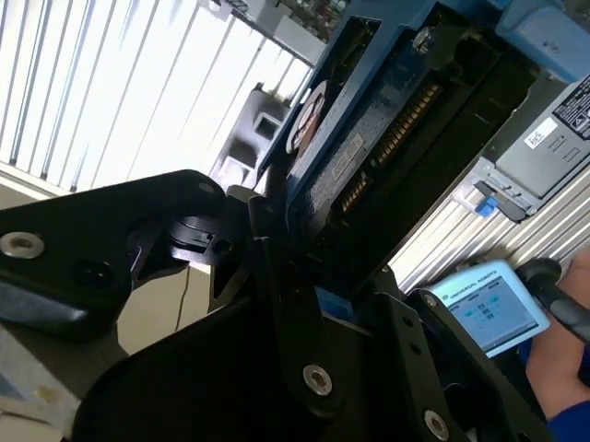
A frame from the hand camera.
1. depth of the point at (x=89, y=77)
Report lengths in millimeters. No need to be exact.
438 mm
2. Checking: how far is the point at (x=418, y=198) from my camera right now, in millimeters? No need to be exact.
101 mm
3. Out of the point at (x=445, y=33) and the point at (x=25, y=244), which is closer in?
The point at (x=25, y=244)
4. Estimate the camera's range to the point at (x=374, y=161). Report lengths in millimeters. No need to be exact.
103 mm
